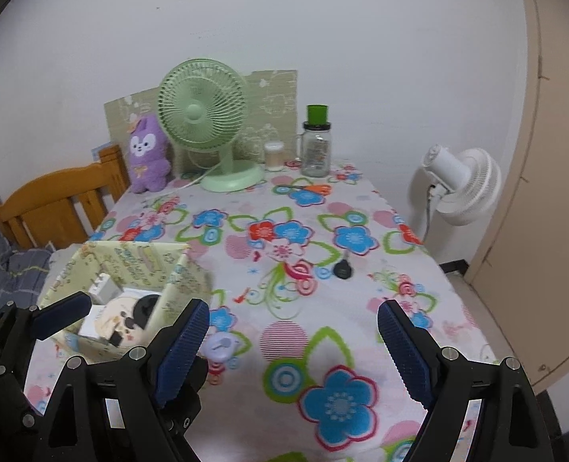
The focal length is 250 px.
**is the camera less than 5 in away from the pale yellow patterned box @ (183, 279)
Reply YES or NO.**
NO

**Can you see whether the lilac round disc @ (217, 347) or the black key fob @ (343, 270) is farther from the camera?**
The black key fob

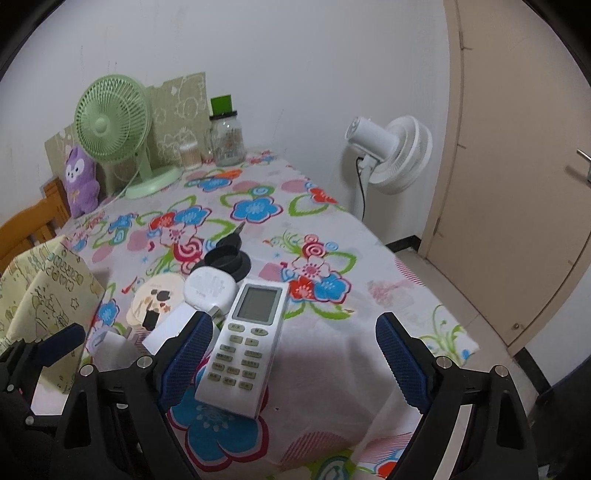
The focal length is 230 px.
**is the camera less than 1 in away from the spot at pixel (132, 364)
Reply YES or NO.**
NO

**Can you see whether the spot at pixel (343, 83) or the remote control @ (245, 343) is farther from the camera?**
The spot at pixel (343, 83)

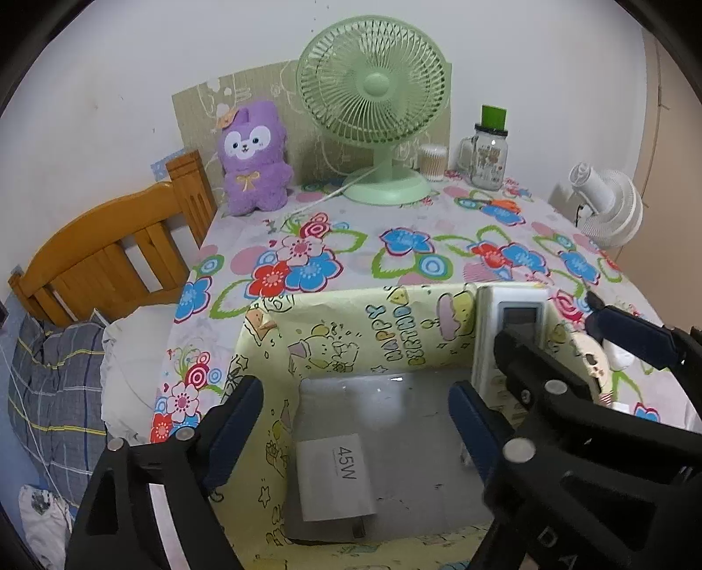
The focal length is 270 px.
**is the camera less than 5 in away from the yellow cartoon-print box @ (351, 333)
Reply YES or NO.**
NO

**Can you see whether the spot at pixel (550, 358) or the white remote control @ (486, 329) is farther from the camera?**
The white remote control @ (486, 329)

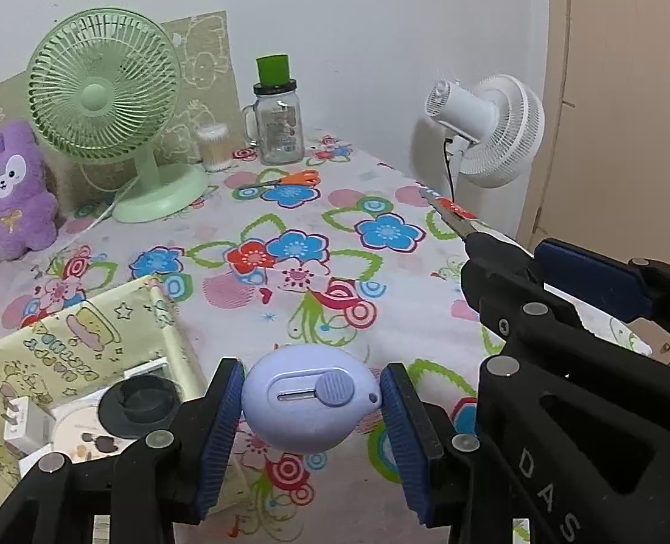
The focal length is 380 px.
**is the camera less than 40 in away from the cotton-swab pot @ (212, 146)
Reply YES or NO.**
YES

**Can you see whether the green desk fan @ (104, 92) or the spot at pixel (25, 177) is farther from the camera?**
The spot at pixel (25, 177)

